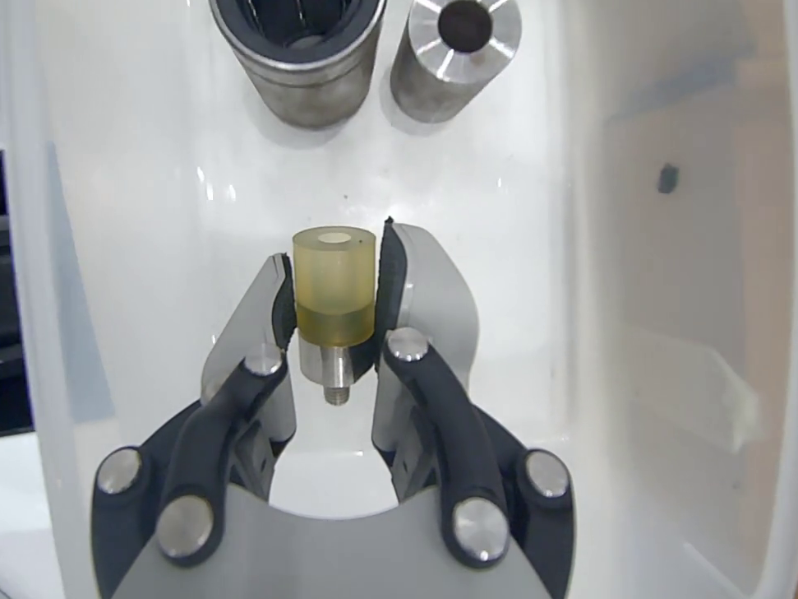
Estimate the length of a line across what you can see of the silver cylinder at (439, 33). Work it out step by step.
Actual size ~ 3.6 cm
Edge pixels: (412, 6), (488, 82)
Size in the image = sqrt((488 - 412)**2 + (82 - 6)**2) = 107 px
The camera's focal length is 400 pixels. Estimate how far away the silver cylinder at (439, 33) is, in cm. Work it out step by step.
Depth = focal length * actual size / size in the image = 400 * 3.6 / 107 = 13.5 cm
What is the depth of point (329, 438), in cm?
19.3
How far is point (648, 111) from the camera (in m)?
0.13
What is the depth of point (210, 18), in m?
0.18
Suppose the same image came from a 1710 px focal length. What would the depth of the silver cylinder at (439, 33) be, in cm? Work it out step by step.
Depth = focal length * actual size / size in the image = 1710 * 3.6 / 107 = 57.5 cm
